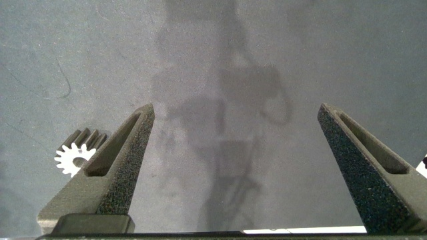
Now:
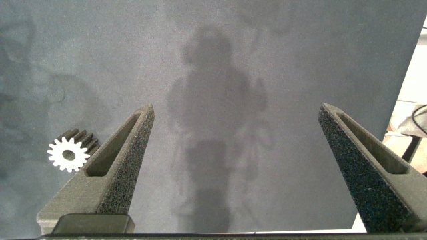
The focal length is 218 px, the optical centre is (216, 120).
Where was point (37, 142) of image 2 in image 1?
[39, 143]
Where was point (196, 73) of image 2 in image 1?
[235, 66]
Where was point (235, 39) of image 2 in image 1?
[288, 23]
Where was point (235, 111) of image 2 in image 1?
[276, 110]
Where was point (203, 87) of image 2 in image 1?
[241, 82]
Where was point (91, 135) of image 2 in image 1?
[105, 135]
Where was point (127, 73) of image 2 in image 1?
[148, 63]
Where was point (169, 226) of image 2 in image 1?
[190, 225]
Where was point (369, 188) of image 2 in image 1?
on the gripper
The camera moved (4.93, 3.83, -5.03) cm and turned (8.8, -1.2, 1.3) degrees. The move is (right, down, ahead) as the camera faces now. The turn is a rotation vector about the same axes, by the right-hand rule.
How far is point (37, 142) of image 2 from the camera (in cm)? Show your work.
Same point in image 1: (39, 143)
Lens distortion: small
With the camera's turn undone = (39, 143) rotated by (-8.8, 1.2, -1.3) degrees = (42, 181)
Disparity in y = 181 - 142 = 39 px
Pixels from centre = 181 - 120 = 61 px
Depth = (focal length * move down - pixels from centre * move ahead) / disparity = (218 * 3.83 - 61 * (-5.03)) / 39 = (834.94 - (-306.83)) / 39 = 1141.77 / 39 = 29.3 cm
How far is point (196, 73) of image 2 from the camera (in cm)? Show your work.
Same point in image 1: (235, 66)
Lens distortion: small
With the camera's turn undone = (235, 66) rotated by (-8.8, 1.2, -1.3) degrees = (238, 100)
Disparity in x = 238 - 196 = 42 px
Pixels from centre = 238 - 216 = 22 px
Depth = (focal length * move right - pixels from centre * move ahead) / disparity = (218 * 4.93 - 22 * (-5.03)) / 42 = (1074.74 - (-110.66)) / 42 = 1185.4 / 42 = 28.2 cm
